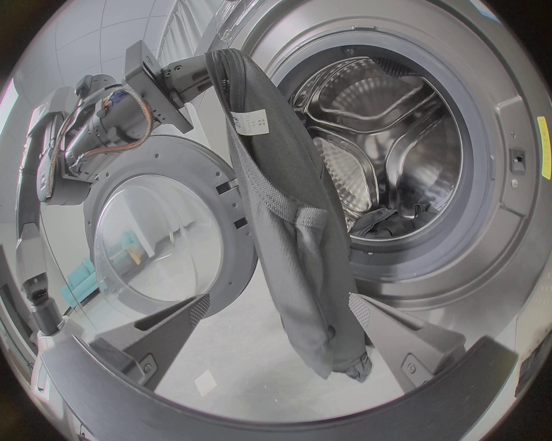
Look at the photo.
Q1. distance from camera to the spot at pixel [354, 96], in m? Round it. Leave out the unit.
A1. 0.30

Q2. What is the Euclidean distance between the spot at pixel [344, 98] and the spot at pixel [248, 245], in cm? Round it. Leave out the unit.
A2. 47

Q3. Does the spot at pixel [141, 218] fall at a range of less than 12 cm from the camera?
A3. No

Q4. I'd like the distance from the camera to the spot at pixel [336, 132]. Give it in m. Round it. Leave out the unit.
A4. 0.38

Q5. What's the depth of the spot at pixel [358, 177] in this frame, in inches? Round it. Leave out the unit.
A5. 17

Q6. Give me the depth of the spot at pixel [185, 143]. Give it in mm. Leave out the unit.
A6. 237

